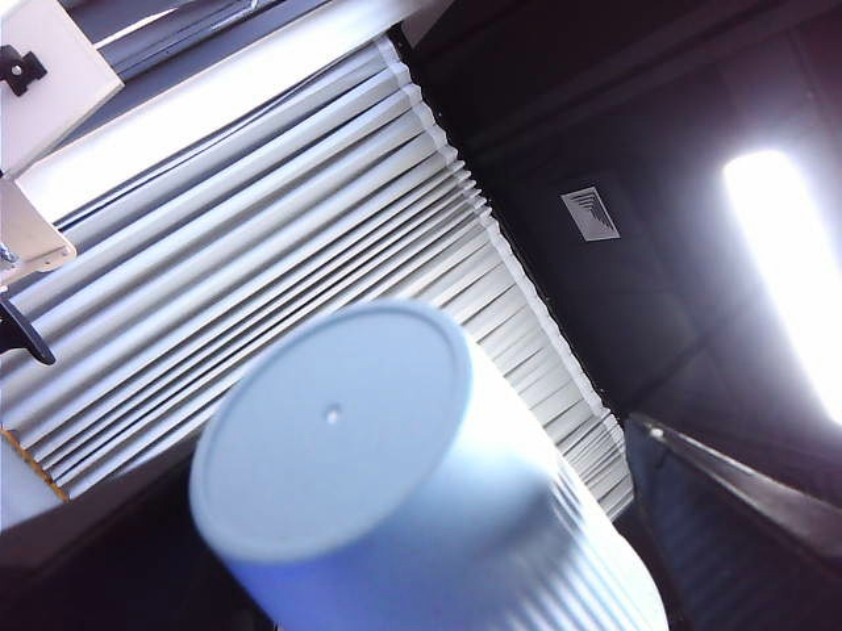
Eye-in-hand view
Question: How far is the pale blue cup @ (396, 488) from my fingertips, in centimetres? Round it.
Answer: 4 centimetres.

